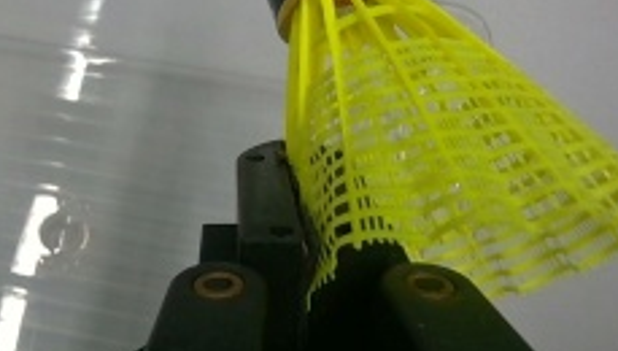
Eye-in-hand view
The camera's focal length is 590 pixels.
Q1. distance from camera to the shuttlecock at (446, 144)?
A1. approx. 3.5 inches

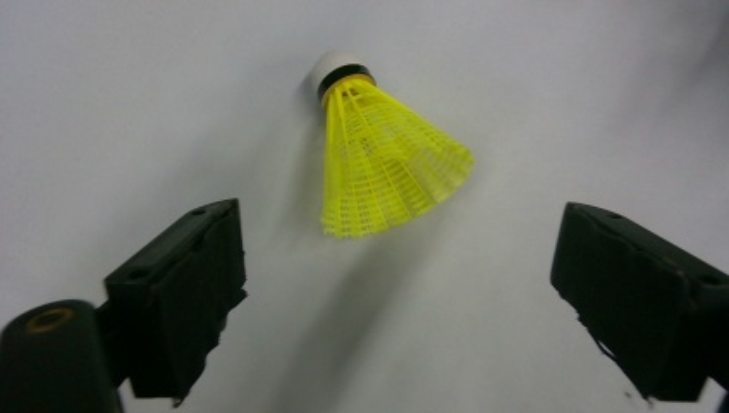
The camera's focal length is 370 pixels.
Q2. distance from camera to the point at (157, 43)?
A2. approx. 7.1 inches

